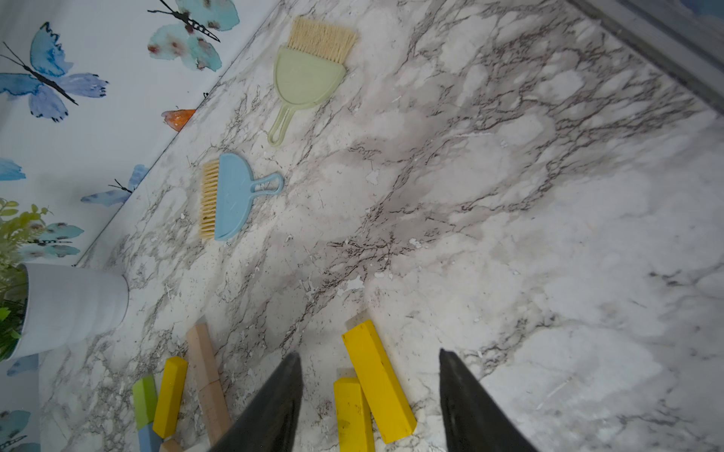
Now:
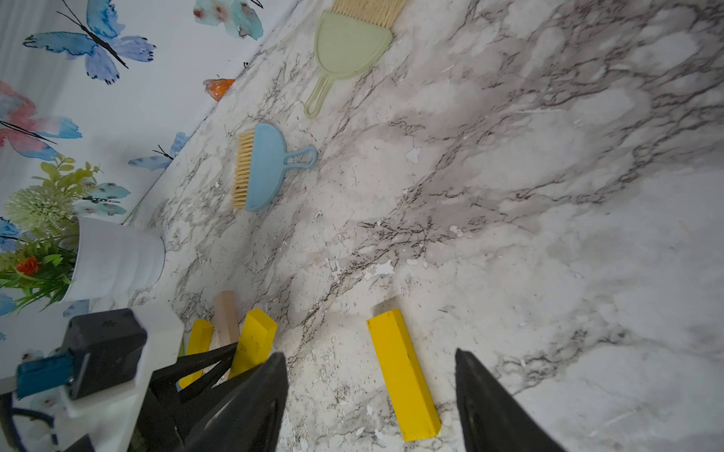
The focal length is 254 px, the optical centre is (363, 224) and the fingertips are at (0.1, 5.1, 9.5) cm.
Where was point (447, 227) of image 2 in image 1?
[407, 240]
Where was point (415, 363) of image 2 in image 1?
[389, 368]
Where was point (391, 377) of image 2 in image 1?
[368, 385]
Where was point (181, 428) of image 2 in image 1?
out of view
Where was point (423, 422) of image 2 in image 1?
[400, 422]
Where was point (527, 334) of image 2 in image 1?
[481, 328]
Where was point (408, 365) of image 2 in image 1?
[382, 371]
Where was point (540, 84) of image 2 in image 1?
[472, 112]
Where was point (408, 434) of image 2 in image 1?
[388, 436]
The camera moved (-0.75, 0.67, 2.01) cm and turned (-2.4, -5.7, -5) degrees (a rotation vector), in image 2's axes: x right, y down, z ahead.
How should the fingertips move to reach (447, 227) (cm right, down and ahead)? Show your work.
Same point in image 1: (407, 240)
Lens distortion: small
With the camera's turn undone = (407, 240) rotated by (2.4, 5.7, 5) degrees = (432, 235)
Shift in x = 432 − 447 = -15 px
Pixels from centre = 432 − 363 = 69 px
Depth = (focal length × move right − pixels from centre × move ahead) ÷ shift = (254 × (-0.75) − 69 × 2.01) ÷ (-15) = (-190.5 − 138.69) ÷ (-15) = -329.19 ÷ (-15) = 21.9 cm
Right of the camera = (x − centre x) × depth ÷ focal length = (447 − 363) × 21.9 ÷ 254 = 7.2 cm
Down from the camera = (y − centre y) × depth ÷ focal length = (227 − 224) × 21.9 ÷ 254 = 0.3 cm
Offset = (right, down, depth) − fingertips = (7.2, 0.3, 21.9) − (0.1, 5.1, 9.5) = (7.1, -4.8, 12.4) cm
Between the fingers? no
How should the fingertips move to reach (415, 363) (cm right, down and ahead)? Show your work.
Same point in image 1: (389, 368)
Lens distortion: small
With the camera's turn undone = (389, 368) rotated by (2.4, 5.7, 5) degrees = (402, 359)
Shift in x = 402 − 415 = -13 px
Pixels from centre = 402 − 363 = 39 px
Depth = (focal length × move right − pixels from centre × move ahead) ÷ shift = (254 × (-0.75) − 39 × 2.01) ÷ (-13) = (-190.5 − 78.39) ÷ (-13) = -268.89 ÷ (-13) = 20.7 cm
Right of the camera ≈ 4.2 cm
Down from the camera ≈ 10.7 cm
Offset = (right, down, depth) − fingertips = (4.2, 10.7, 20.7) − (0.1, 5.1, 9.5) = (4.1, 5.6, 11.2) cm
Between the fingers? no
